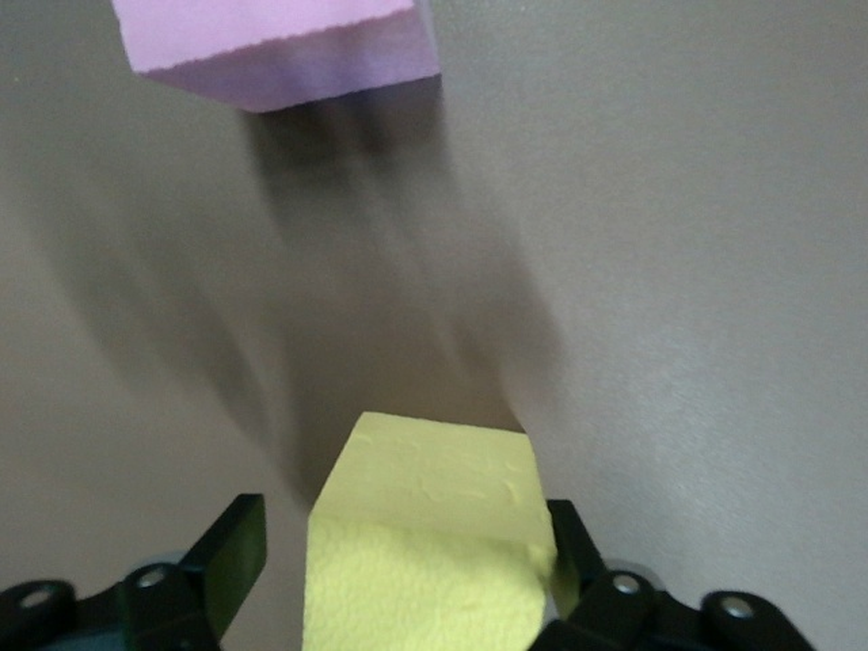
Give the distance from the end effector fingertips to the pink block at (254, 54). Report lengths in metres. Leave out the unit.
0.135
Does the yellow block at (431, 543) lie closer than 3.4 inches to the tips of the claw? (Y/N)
Y
